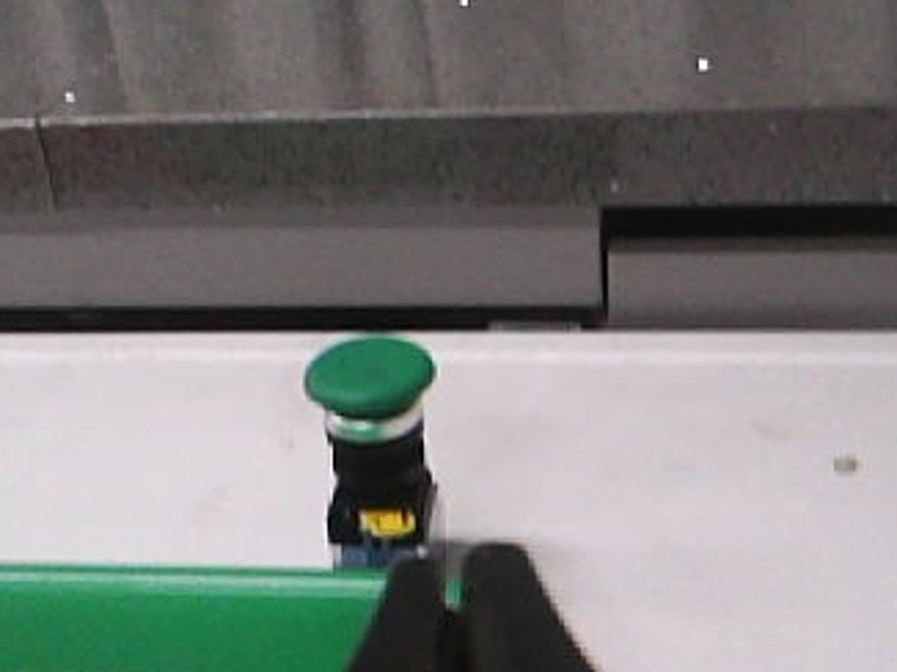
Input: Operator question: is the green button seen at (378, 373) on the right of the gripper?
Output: Nope
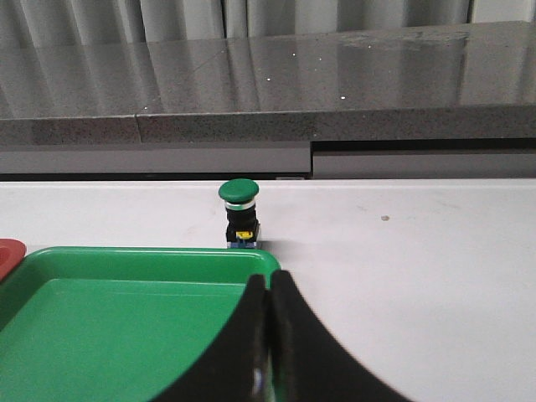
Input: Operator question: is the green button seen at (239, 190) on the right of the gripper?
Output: Nope
